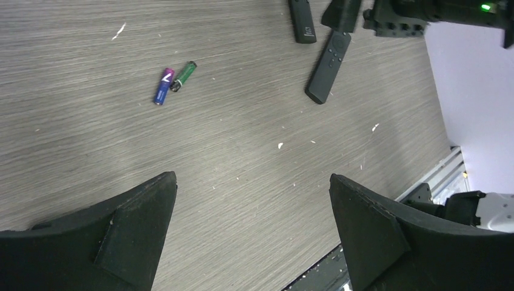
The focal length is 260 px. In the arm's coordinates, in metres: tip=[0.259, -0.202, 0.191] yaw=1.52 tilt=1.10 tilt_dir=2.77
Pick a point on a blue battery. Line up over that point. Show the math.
Blue battery: at (166, 79)
Spot straight below the gripper: (172, 180)
Offset right in the picture ≈ -0.015 m
Offset up in the picture ≈ 0.112 m
Picture right, in the arm's axes = (cos(yaw), sin(yaw)) = (cos(1.52), sin(1.52)) = (0.051, 0.999)
Picture up, in the arm's axes = (-sin(yaw), cos(yaw)) = (-0.999, 0.051)
Move = offset right · picture right + offset up · picture up = -0.015 · (0.051, 0.999) + 0.112 · (-0.999, 0.051) = (-0.113, -0.009) m
Goal = tip + move = (0.259, -0.202) + (-0.113, -0.009) = (0.146, -0.211) m
Length of the move = √((-0.113)² + (-0.009)²) = 0.113 m
Lined up before the move (within 0.02 m)? 0.113 ≥ 0.02, so no
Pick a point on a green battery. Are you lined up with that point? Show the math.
Green battery: at (186, 72)
Spot straight below the gripper: (172, 180)
Offset right in the picture ≈ 0.007 m
Offset up in the picture ≈ 0.125 m
Picture right, in the arm's axes = (cos(yaw), sin(yaw)) = (cos(1.52), sin(1.52)) = (0.051, 0.999)
Picture up, in the arm's axes = (-sin(yaw), cos(yaw)) = (-0.999, 0.051)
Move = offset right · picture right + offset up · picture up = 0.007 · (0.051, 0.999) + 0.125 · (-0.999, 0.051) = (-0.125, 0.013) m
Goal = tip + move = (0.259, -0.202) + (-0.125, 0.013) = (0.134, -0.189) m
Length of the move = √((-0.125)² + 0.013²) = 0.126 m
Lined up (within 0.02 m)? 0.126 ≥ 0.02, so no
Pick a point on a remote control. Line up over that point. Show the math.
Remote control: at (323, 75)
Spot straight below the gripper: (172, 180)
Offset right in the picture ≈ 0.229 m
Offset up in the picture ≈ 0.169 m
Picture right, in the arm's axes = (cos(yaw), sin(yaw)) = (cos(1.52), sin(1.52)) = (0.051, 0.999)
Picture up, in the arm's axes = (-sin(yaw), cos(yaw)) = (-0.999, 0.051)
Move = offset right · picture right + offset up · picture up = 0.229 · (0.051, 0.999) + 0.169 · (-0.999, 0.051) = (-0.157, 0.237) m
Goal = tip + move = (0.259, -0.202) + (-0.157, 0.237) = (0.102, 0.035) m
Length of the move = √((-0.157)² + 0.237²) = 0.284 m
Lined up before the move (within 0.02 m)? 0.284 ≥ 0.02, so no
